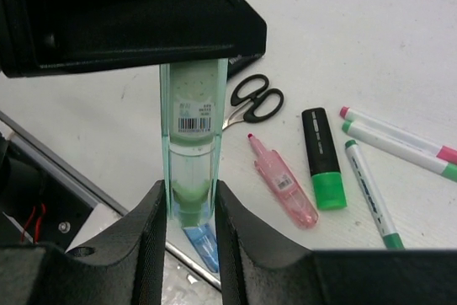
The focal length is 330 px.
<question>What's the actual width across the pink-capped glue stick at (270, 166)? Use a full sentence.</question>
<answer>The physical width of the pink-capped glue stick at (270, 166) comes out to 26 mm.</answer>
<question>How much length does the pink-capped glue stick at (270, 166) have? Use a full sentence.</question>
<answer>The true length of the pink-capped glue stick at (270, 166), not its pixel size, is 114 mm.</answer>
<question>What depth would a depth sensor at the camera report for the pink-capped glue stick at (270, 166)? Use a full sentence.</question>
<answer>Measured from the camera, the pink-capped glue stick at (270, 166) is 333 mm away.</answer>
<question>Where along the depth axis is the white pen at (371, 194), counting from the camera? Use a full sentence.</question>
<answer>The white pen at (371, 194) appears at a camera distance of 298 mm.</answer>
